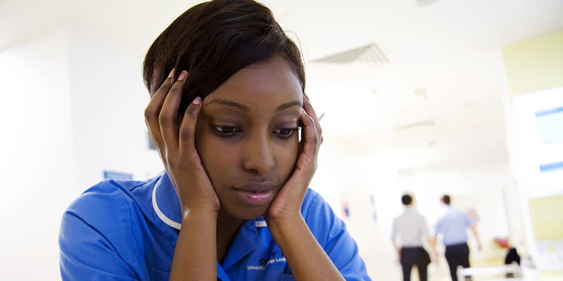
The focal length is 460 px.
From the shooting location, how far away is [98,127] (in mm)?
3869

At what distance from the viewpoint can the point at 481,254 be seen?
1708cm

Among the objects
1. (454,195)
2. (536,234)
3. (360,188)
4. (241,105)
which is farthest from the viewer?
(454,195)

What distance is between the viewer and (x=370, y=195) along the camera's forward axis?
13.6 meters

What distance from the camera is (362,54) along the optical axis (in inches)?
207

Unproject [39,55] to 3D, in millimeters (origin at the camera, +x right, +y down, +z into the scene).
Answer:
(-2103, -735, 3979)

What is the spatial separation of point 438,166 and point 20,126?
51.0 ft

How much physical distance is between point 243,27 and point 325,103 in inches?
255

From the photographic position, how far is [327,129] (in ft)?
30.8

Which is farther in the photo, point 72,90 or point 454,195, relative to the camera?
point 454,195

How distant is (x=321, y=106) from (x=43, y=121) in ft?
14.8

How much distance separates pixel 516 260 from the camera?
5.82 m

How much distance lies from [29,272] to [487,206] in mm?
18234

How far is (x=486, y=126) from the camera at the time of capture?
10.3m

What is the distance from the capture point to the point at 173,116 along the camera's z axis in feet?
3.02

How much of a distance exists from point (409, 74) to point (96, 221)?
5796 millimetres

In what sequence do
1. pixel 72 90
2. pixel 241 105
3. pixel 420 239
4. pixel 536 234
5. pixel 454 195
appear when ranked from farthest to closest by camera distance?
pixel 454 195, pixel 420 239, pixel 536 234, pixel 72 90, pixel 241 105

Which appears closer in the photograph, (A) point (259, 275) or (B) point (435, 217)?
(A) point (259, 275)

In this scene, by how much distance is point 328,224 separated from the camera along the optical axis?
3.71 ft

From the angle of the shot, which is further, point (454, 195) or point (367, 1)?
point (454, 195)

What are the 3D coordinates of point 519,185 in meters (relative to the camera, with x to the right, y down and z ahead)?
(2.58, 0.49, 4.97)

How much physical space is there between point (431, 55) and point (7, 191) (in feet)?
15.3

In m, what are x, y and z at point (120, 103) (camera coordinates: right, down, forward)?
(-1.45, -0.33, 4.15)
